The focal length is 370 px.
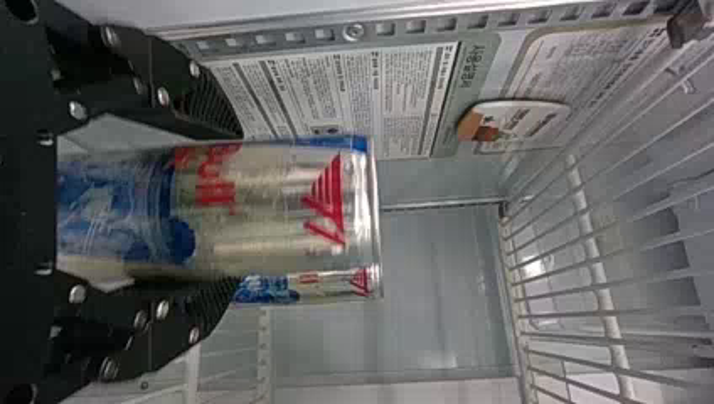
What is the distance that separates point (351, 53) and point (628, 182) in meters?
0.17

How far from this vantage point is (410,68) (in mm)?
198

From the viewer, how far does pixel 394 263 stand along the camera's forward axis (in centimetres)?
43.4

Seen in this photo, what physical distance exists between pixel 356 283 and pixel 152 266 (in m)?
0.16

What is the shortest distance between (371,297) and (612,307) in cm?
16.0

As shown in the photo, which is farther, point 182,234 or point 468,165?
point 468,165

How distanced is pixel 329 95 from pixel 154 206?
126 millimetres

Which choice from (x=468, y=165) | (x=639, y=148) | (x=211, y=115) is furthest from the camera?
(x=468, y=165)

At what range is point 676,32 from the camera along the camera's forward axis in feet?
0.54

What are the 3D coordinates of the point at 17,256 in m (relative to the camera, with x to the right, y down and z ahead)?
(-0.071, 0.012, 0.075)

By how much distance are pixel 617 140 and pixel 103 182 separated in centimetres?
26.1

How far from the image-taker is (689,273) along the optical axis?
6.82 inches

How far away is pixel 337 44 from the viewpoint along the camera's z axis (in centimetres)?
17.7

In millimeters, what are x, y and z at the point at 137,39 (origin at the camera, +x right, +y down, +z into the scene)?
(-72, -51, 116)

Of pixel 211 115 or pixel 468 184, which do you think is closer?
pixel 211 115

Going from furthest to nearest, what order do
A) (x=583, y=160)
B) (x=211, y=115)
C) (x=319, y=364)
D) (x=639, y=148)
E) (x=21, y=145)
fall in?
(x=319, y=364)
(x=583, y=160)
(x=639, y=148)
(x=211, y=115)
(x=21, y=145)

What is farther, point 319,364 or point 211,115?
point 319,364

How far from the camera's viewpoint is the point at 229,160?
12.6 cm

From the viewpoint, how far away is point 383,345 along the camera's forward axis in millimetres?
412

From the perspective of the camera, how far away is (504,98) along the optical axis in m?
0.23

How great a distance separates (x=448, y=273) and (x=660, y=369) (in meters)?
0.24

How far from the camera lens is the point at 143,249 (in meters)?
0.13

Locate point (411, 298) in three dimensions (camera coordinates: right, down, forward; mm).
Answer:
(57, 114, 424)
